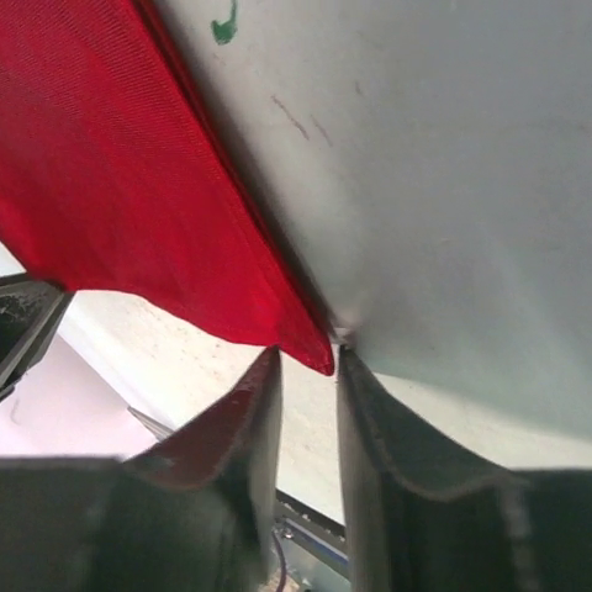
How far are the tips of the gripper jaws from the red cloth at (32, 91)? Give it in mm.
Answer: Roughly 112 mm
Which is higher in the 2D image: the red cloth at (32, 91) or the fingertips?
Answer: The red cloth at (32, 91)
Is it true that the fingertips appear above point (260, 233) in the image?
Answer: No
